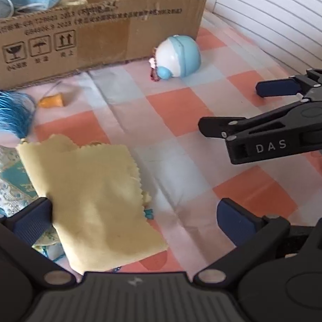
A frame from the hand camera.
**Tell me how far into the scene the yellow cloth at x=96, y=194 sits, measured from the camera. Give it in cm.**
15 cm

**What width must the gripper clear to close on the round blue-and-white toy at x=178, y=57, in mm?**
56 mm

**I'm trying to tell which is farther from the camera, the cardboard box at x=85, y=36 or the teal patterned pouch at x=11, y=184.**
The cardboard box

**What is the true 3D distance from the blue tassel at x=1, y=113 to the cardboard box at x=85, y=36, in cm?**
11 cm

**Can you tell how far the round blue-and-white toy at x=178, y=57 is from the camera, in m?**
0.25 m

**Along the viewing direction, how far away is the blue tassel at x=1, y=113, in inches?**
9 in

